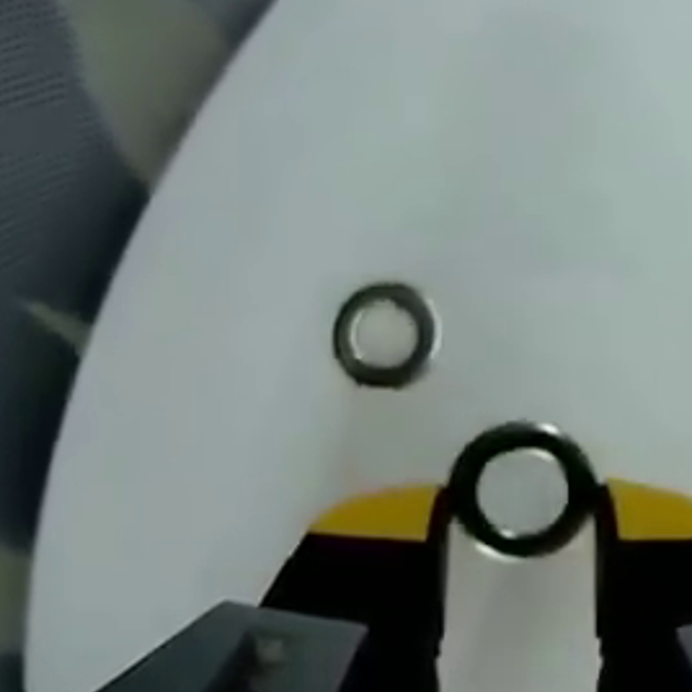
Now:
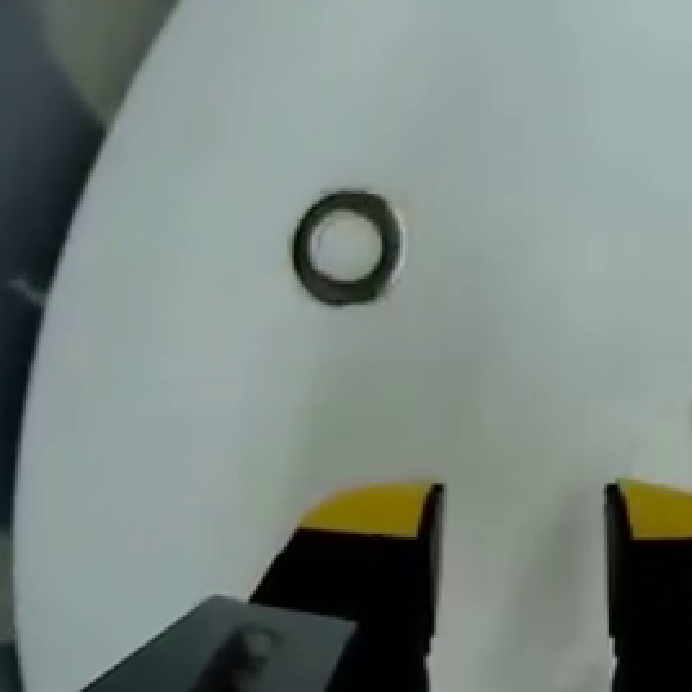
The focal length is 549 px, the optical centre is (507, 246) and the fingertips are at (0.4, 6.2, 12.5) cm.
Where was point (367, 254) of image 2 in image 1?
[402, 345]
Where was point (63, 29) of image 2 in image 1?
[109, 78]
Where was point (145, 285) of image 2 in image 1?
[184, 349]
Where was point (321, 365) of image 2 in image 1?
[352, 438]
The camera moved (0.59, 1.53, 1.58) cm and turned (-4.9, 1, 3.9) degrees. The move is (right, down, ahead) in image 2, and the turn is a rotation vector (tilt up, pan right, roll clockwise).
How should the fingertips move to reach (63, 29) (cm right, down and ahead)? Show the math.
In image 1: (109, 78)
Lens distortion: too large to triangulate
Depth by eye ~ 15.6 cm
Right of the camera ~ -18.2 cm
Down from the camera ~ -8.9 cm
From the fingertips = (right, down, depth) - fingertips = (-18.2, -8.9, 15.6) - (0.4, 6.2, 12.5) = (-18.6, -15.1, 3.1) cm
If I closed now, would that point be between the fingertips? no
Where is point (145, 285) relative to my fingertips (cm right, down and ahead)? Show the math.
In image 1: (184, 349)
Lens distortion: too large to triangulate
Depth by eye ~ 15.2 cm
Right of the camera ~ -11.9 cm
Down from the camera ~ 1.3 cm
From the fingertips = (right, down, depth) - fingertips = (-11.9, 1.3, 15.2) - (0.4, 6.2, 12.5) = (-12.3, -4.9, 2.7) cm
If I closed now, would that point be between the fingertips? no
